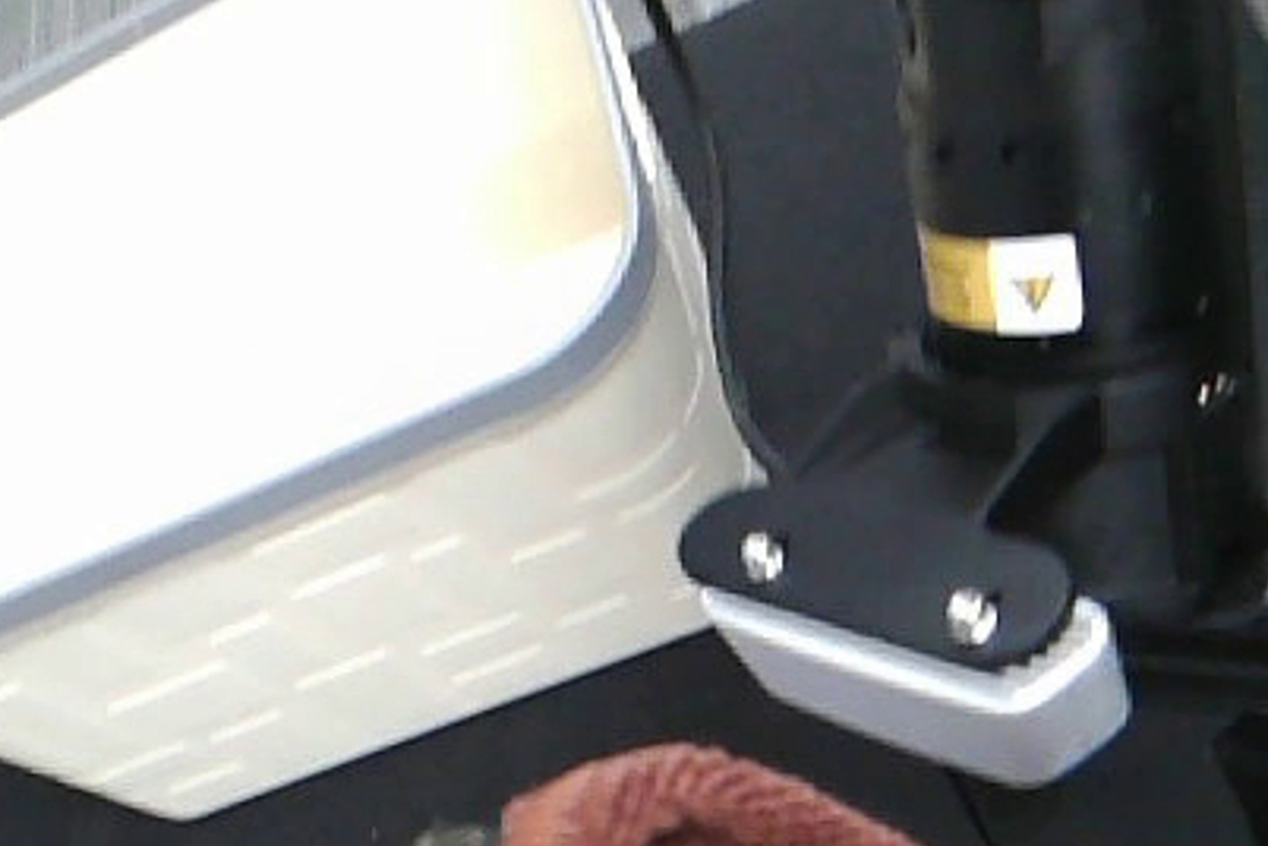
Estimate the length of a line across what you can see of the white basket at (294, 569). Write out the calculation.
Actual size ≈ 31.7 cm
Opposite edges: (71, 48), (340, 763)
Size in the image = sqrt((340 - 71)^2 + (763 - 48)^2) = 764 px
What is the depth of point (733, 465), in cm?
56.0
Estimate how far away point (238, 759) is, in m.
0.65
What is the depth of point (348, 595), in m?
0.55
